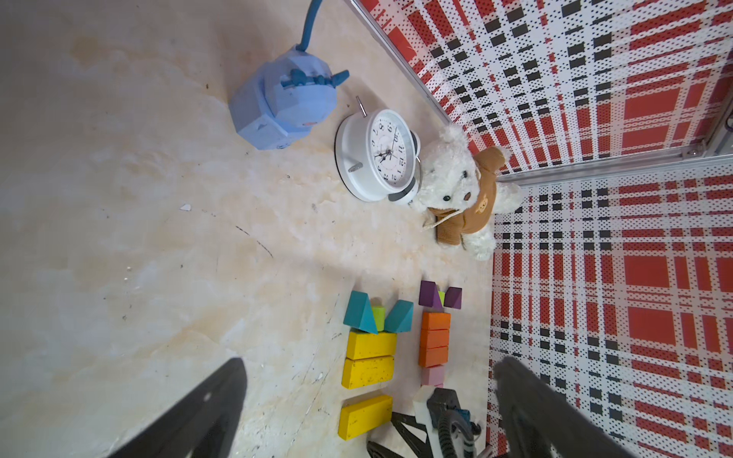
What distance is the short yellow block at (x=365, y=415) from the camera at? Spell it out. three hundred thirty-seven millimetres
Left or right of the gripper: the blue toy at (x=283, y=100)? left
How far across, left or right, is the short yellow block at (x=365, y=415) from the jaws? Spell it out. left by six millimetres
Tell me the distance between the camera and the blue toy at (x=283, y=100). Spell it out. one hundred ninety-two millimetres
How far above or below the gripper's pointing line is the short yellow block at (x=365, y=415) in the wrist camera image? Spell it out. down by two hundred seventy millimetres
